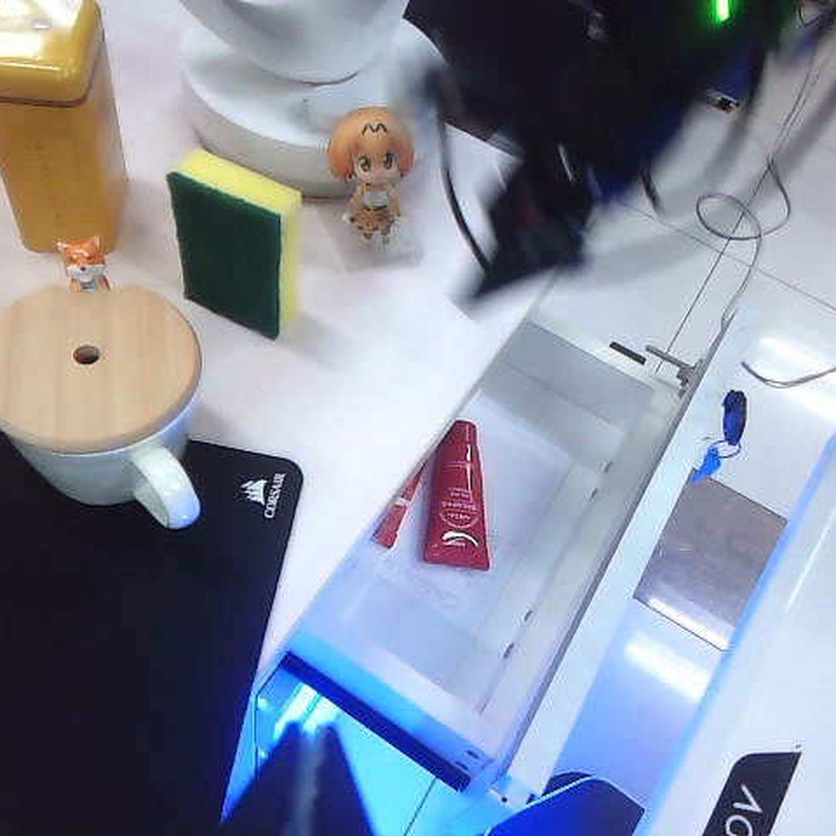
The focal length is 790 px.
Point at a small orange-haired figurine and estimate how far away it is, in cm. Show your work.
Position in the image: (370, 148)
Edges: (353, 223), (382, 108)
Apparent span = sqrt((382 - 353)^2 + (223 - 108)^2) = 119 px
Physical span ≈ 7.8 cm
Distance = focal length * physical span / apparent span = 790 * 7.8 / 119 = 51.8 cm
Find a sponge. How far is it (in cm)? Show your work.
Position in the image: (235, 216)
Edges: (179, 241), (299, 246)
Apparent span = sqrt((299 - 179)^2 + (246 - 241)^2) = 120 px
Physical span ≈ 7.5 cm
Distance = focal length * physical span / apparent span = 790 * 7.5 / 120 = 49.4 cm
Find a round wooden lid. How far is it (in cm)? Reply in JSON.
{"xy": [80, 370], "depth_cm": 38.4}
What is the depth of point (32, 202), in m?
0.503
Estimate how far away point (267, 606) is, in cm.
41.4
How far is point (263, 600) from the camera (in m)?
0.415
